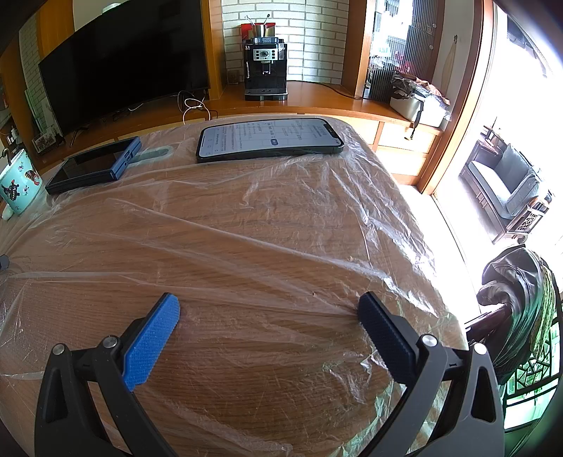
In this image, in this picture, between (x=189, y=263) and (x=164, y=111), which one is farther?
(x=164, y=111)

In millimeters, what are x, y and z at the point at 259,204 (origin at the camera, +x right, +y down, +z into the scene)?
(-8, -23, 154)

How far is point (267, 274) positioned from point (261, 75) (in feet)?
3.70

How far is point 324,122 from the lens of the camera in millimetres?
222

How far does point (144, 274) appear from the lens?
0.12 m

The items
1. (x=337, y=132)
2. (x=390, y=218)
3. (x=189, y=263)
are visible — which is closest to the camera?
(x=189, y=263)

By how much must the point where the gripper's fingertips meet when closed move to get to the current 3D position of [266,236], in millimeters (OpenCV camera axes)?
(-4, -37, 9)

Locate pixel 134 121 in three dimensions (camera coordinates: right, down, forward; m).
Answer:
(-0.786, -0.669, 0.938)

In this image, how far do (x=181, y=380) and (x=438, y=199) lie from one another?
176.9 centimetres

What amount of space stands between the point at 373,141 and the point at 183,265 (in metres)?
1.29

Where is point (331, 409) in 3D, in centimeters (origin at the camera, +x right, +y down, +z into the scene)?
(3.0, 8.5, 7.9)

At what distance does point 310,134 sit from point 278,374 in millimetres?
210

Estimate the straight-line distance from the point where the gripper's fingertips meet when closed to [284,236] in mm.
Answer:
39

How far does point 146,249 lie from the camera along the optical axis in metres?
0.13

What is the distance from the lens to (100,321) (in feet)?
0.33

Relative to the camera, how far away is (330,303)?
0.368 feet

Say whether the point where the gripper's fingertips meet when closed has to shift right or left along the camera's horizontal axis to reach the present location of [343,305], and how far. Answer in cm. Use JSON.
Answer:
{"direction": "right", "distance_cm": 3.9}

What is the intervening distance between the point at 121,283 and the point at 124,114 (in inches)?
60.42

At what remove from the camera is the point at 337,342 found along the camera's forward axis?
100 mm

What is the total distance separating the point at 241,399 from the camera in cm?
8.3

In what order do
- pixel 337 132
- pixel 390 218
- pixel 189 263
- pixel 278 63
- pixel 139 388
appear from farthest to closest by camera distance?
pixel 278 63 > pixel 337 132 > pixel 390 218 > pixel 189 263 > pixel 139 388

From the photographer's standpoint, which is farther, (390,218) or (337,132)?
(337,132)

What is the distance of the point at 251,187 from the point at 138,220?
9.3cm

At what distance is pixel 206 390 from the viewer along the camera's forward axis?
0.278 feet

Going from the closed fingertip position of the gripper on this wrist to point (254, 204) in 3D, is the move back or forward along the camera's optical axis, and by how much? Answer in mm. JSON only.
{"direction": "forward", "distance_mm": 24}

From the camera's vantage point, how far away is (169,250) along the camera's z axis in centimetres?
13.1
